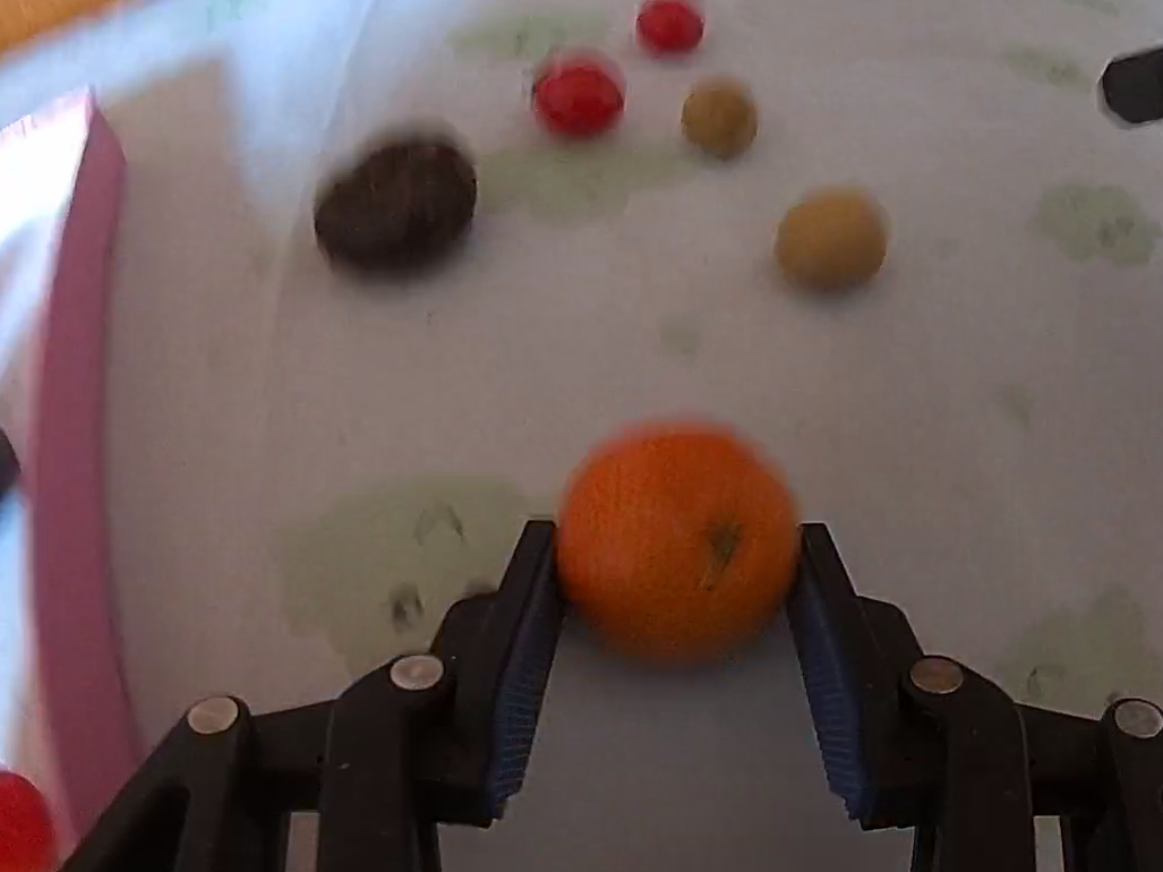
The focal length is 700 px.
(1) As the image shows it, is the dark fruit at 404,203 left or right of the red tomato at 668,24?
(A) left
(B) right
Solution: A
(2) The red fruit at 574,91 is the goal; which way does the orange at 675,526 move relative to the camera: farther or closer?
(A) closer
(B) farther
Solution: B
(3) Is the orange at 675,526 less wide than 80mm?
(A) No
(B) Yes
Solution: B
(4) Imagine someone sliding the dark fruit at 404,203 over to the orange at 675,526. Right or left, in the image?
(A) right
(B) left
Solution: A
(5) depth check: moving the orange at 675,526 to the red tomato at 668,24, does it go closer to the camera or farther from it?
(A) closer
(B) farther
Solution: B
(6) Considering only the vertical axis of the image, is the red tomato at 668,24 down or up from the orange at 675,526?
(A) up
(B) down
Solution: A
